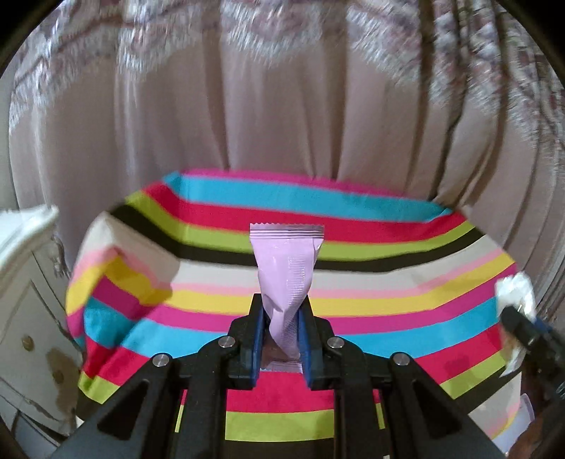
Input: Report the depth difference of the spot at (233, 211) with respect to the pale lilac snack wrapper at (287, 268). Measure in mm.
Output: 401
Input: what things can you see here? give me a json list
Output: ["curtain", "striped blanket", "pale lilac wrapper", "white furniture with knobs", "black gripper"]
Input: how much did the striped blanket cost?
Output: can't tell from the photo
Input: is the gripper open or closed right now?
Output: it's mostly closed, with its fingers pinching a wrapper.
Input: Would the spot at (332, 235) be more than 1000 millimeters from the camera in this shot?
Output: No
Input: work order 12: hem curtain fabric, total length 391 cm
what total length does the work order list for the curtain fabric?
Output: the work order lists 391 cm of curtain fabric.
Input: Camera-to-pinkish curtain at (283, 106) range? Measure in mm.
Output: 391
Input: Which is closer: the spot at (215, 126), the striped cloth at (353, 226)?
Output: spot at (215, 126)
